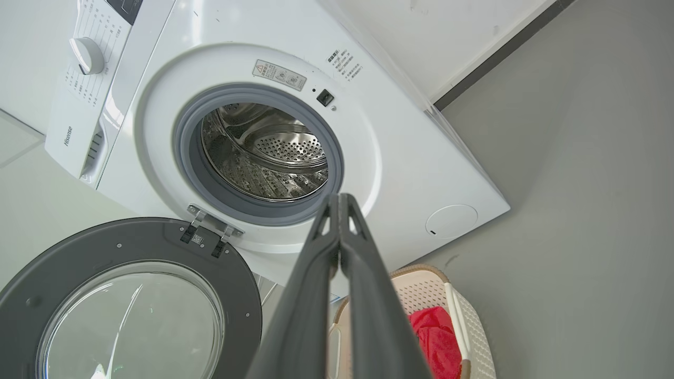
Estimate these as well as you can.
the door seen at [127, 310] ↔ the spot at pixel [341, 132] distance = 51.8 cm
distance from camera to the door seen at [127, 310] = 47.0 cm
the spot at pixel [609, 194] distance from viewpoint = 45.6 cm
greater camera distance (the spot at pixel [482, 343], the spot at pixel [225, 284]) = The spot at pixel [225, 284]
